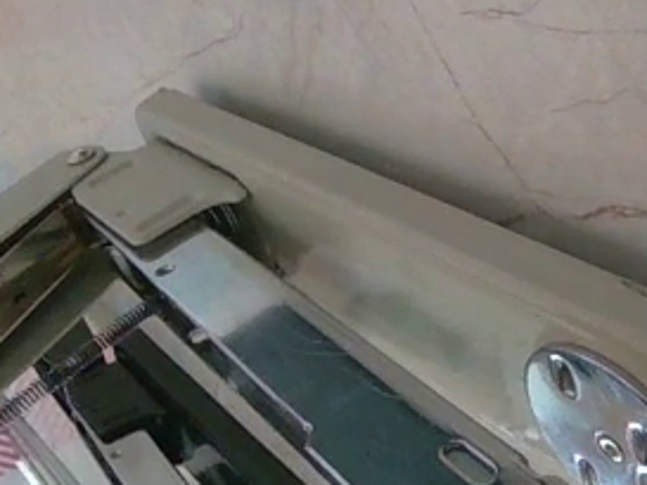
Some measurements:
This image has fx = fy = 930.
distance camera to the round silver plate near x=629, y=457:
10 cm
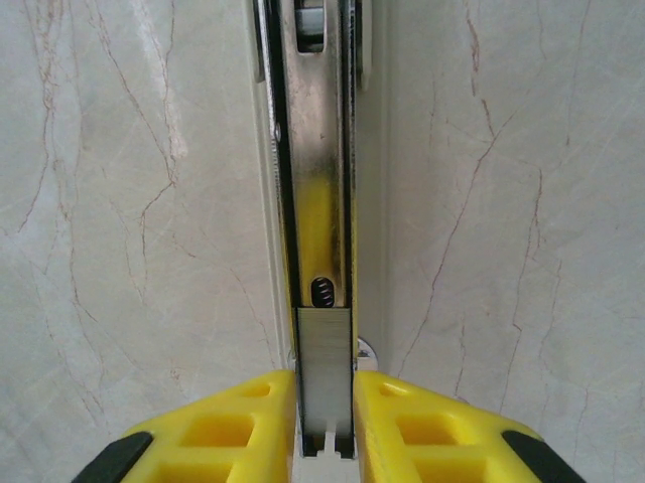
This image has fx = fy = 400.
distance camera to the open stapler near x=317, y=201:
8 cm
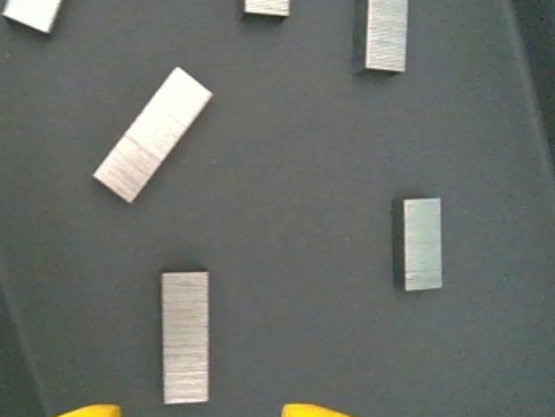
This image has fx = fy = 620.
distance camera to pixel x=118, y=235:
16 cm
